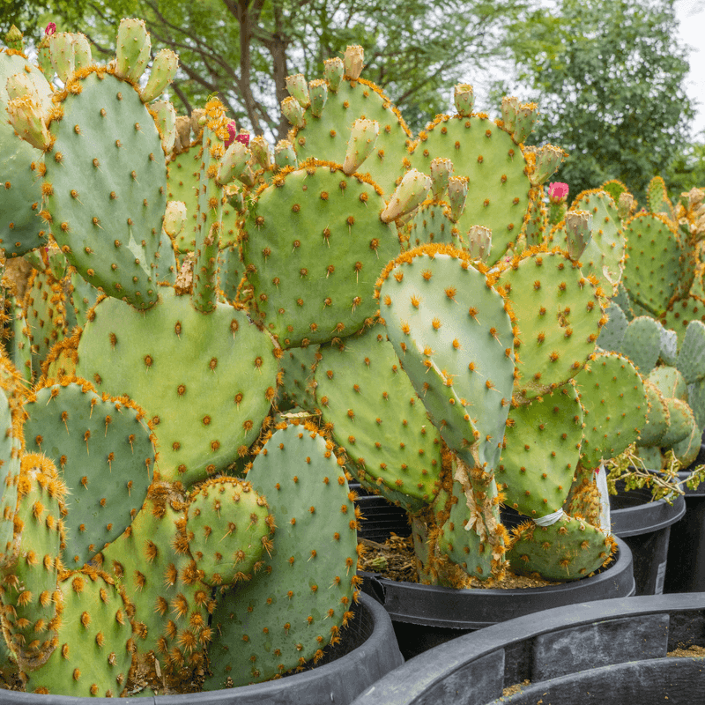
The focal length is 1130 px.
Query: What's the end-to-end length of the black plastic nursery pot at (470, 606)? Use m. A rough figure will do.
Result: 0.3 meters
